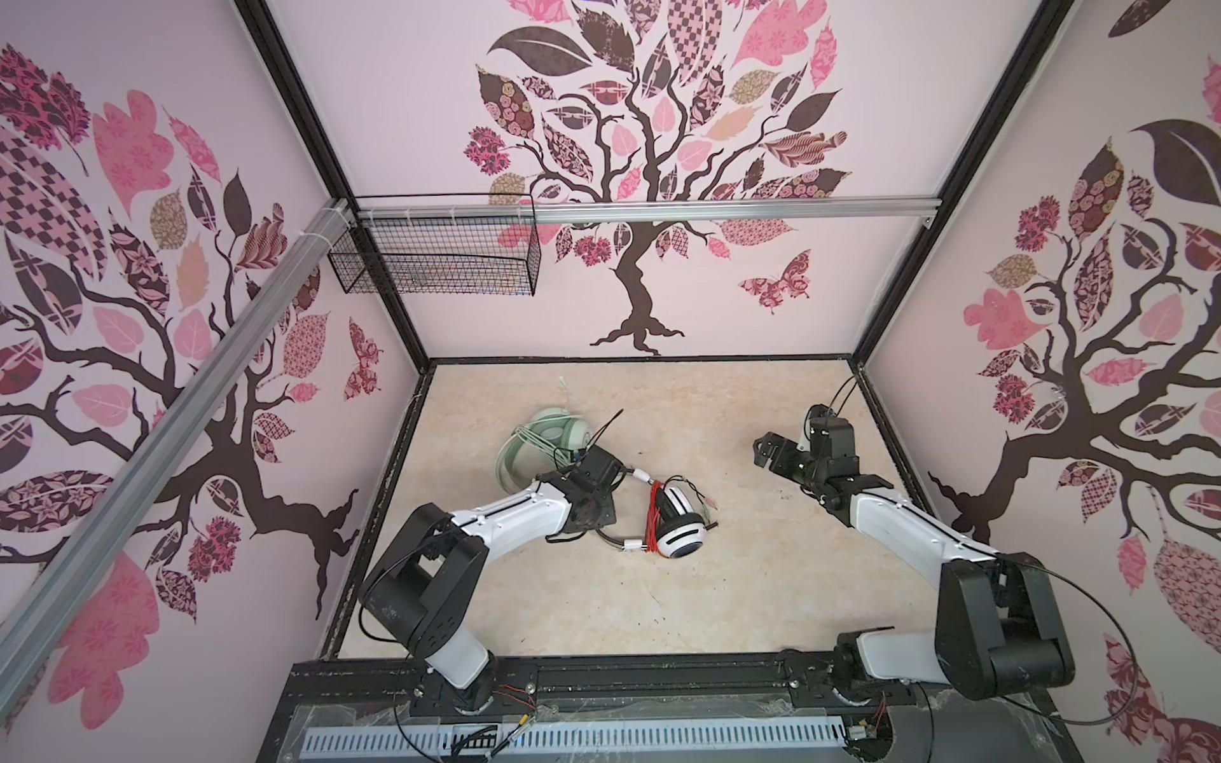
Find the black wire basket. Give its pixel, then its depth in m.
(482, 255), 0.806 m
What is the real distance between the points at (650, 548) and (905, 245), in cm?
87.4
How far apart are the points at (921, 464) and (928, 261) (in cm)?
45.9
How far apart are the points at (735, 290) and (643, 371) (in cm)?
30.5
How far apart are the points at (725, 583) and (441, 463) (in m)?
0.65
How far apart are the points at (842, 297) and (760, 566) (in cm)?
70.7
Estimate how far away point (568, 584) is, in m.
0.88
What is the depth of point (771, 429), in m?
1.09
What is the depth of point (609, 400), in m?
1.16
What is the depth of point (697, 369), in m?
1.22
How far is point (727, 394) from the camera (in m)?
1.16
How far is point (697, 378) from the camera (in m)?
1.20
